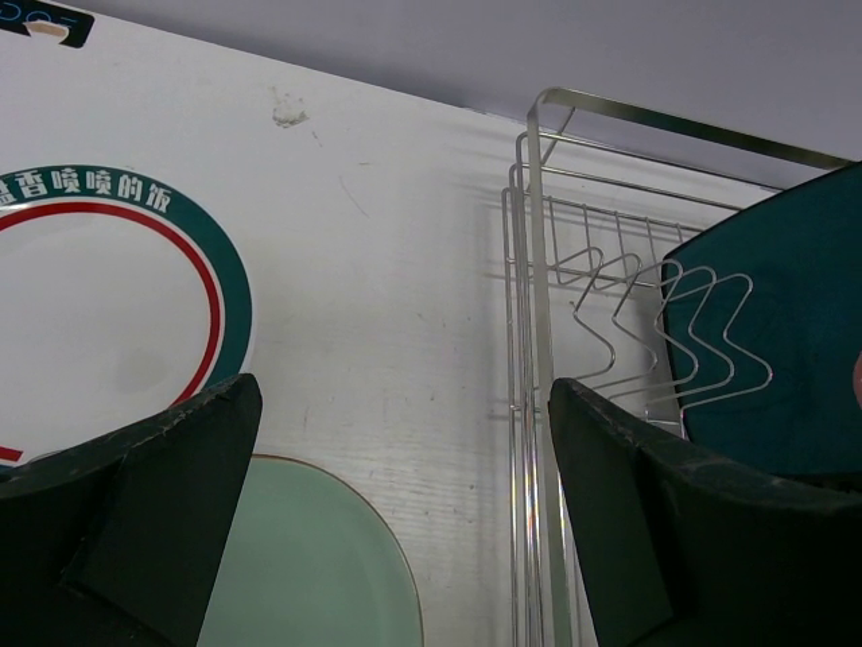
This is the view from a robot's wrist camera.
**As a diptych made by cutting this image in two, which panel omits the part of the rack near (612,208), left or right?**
Left

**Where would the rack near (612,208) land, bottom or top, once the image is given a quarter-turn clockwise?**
Bottom

